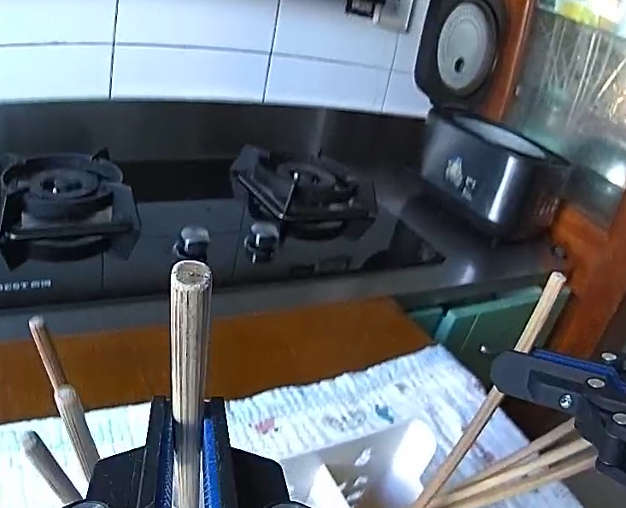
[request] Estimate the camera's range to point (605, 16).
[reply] 0.969 m
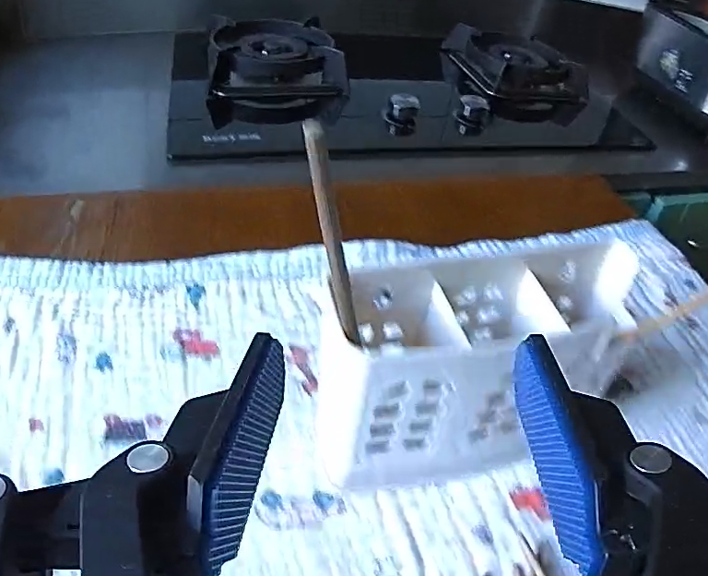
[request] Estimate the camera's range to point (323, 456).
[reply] 0.357 m
